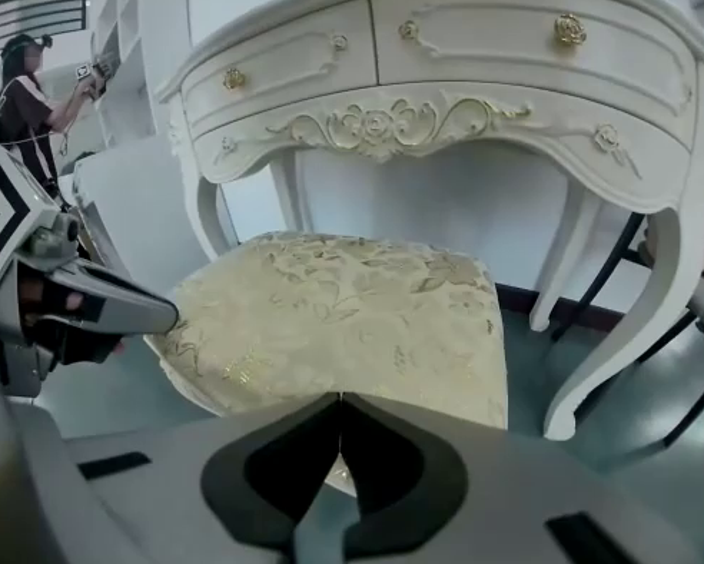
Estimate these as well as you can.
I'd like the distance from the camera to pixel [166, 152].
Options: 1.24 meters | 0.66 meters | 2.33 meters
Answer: 0.66 meters
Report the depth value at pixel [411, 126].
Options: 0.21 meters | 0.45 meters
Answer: 0.21 meters
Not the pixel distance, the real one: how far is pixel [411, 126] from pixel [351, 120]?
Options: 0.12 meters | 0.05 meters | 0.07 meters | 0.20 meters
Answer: 0.07 meters
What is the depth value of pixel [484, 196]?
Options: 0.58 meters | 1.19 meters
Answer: 0.58 meters
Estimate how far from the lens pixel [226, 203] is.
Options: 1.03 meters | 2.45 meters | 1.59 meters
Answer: 1.03 meters
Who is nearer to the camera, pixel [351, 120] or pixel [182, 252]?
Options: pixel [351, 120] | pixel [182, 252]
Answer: pixel [351, 120]
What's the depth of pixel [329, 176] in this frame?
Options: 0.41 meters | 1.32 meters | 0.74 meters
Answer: 0.74 meters
